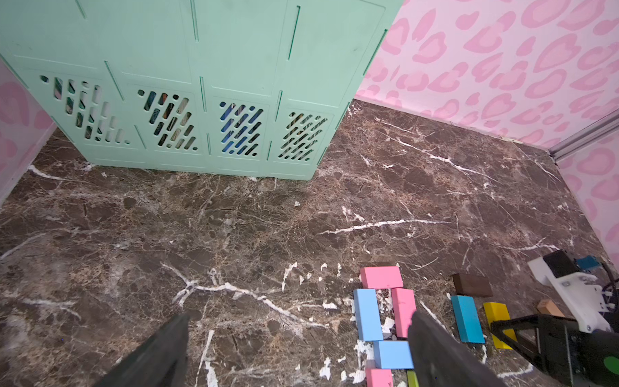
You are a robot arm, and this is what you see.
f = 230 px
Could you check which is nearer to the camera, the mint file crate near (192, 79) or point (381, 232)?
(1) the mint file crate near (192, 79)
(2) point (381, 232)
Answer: (1) the mint file crate near (192, 79)
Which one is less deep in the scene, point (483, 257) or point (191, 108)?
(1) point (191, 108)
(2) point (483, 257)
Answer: (1) point (191, 108)
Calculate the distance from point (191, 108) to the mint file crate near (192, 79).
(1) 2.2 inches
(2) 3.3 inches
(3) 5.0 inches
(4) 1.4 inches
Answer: (4) 1.4 inches
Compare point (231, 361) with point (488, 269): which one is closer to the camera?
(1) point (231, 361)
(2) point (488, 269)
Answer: (1) point (231, 361)
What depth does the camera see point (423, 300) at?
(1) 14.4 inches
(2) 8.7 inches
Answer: (1) 14.4 inches
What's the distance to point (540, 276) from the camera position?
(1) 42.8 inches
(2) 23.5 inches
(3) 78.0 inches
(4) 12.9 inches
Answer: (4) 12.9 inches
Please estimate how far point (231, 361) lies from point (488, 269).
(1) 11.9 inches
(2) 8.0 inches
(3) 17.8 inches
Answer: (3) 17.8 inches
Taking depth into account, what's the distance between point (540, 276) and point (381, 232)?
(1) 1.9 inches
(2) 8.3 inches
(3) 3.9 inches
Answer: (2) 8.3 inches
